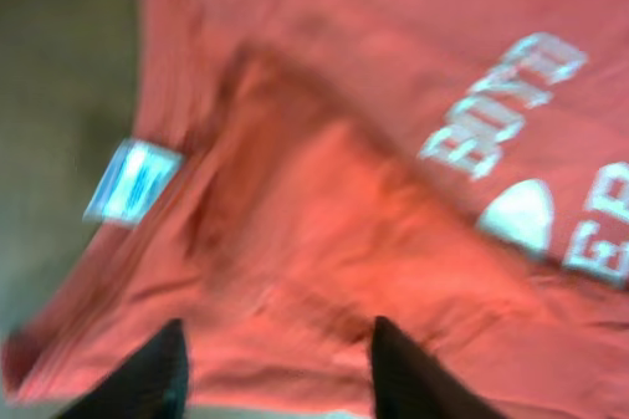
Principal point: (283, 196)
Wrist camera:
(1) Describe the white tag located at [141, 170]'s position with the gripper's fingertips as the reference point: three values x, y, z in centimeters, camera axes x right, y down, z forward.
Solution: (-6.5, -4.5, 9.2)
